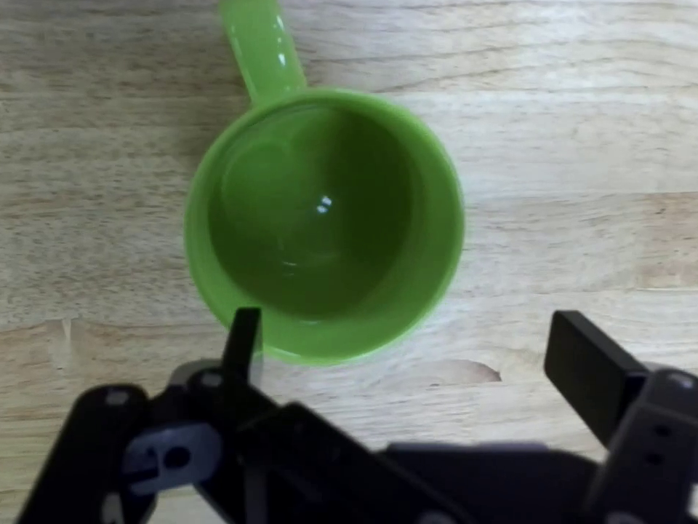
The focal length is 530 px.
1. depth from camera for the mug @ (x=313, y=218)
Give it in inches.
9.8 in.
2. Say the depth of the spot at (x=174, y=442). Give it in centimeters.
10.9 cm.
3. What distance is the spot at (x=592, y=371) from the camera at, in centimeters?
14.0 cm.
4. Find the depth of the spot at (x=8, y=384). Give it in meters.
0.253 m.
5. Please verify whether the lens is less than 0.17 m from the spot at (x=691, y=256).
Nope.
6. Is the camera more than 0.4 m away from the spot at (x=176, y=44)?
Nope.
